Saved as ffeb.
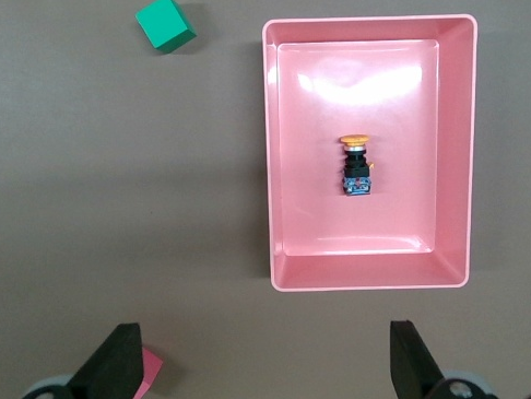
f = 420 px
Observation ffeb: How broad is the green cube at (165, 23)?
Roughly 5.6 cm.
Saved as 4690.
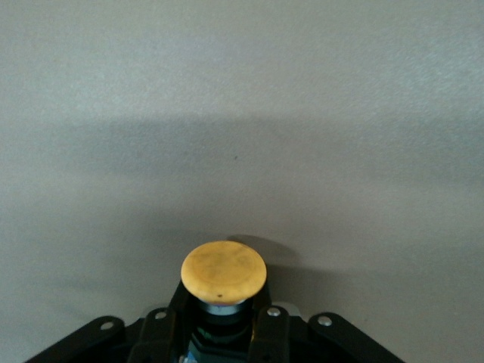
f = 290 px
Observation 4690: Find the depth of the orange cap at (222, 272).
Roughly 12.9 cm.
